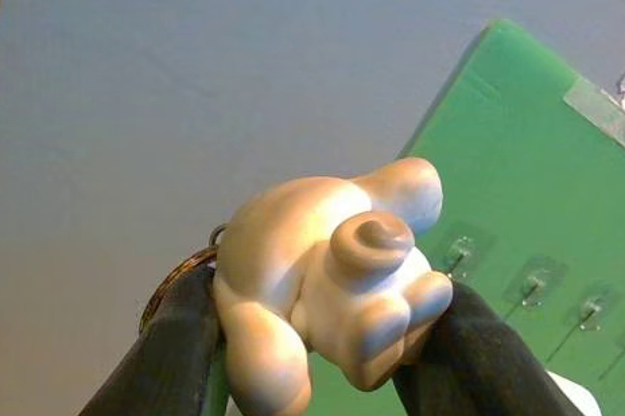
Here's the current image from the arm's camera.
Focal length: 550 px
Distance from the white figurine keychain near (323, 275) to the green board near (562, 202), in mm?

438 millimeters

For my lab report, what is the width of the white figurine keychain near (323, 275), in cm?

3.4 centimeters

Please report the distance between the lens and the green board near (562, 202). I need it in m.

0.448 meters

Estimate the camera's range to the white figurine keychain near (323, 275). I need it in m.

0.082 meters

